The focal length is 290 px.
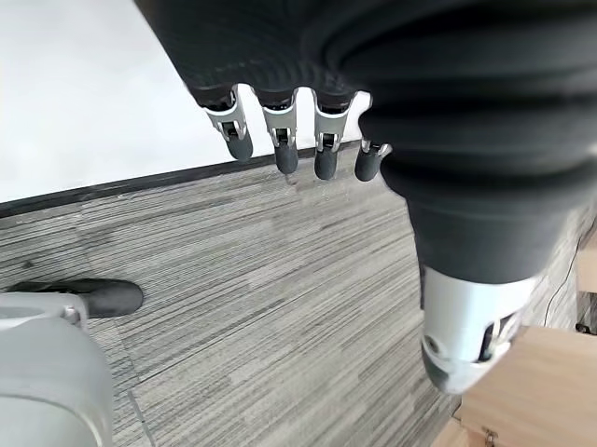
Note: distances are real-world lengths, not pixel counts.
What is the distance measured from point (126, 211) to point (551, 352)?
48.04 inches

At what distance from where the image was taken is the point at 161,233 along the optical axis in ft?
1.809

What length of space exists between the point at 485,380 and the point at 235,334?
0.961m

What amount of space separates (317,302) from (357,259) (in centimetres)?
18.1

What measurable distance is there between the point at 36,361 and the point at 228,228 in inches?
16.32

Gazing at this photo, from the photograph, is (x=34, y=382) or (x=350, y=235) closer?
(x=34, y=382)

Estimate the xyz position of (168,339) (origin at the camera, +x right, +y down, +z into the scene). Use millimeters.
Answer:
(-263, 190, 561)

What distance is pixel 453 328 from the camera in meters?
0.067

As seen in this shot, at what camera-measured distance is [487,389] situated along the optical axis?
1.061 m

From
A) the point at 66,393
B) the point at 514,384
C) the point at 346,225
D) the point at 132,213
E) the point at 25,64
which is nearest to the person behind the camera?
the point at 25,64

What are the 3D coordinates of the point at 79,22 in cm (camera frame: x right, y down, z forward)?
(-14.8, -14.3, 19.0)

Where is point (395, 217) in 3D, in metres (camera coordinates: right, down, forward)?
(0.288, -0.074, 0.942)

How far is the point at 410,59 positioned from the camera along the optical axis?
0.157 ft

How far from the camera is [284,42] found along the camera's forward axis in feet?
0.202

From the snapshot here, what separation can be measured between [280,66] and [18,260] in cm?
57.2

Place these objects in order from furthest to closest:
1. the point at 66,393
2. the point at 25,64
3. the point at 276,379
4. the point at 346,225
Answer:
the point at 346,225 > the point at 276,379 > the point at 66,393 > the point at 25,64

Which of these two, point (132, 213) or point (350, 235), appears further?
point (350, 235)

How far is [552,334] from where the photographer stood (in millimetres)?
977

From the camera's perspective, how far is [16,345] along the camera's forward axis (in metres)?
0.239

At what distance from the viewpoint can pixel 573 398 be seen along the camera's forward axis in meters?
0.872

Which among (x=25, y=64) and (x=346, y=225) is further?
(x=346, y=225)

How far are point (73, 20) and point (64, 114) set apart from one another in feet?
0.232

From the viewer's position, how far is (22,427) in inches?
6.93
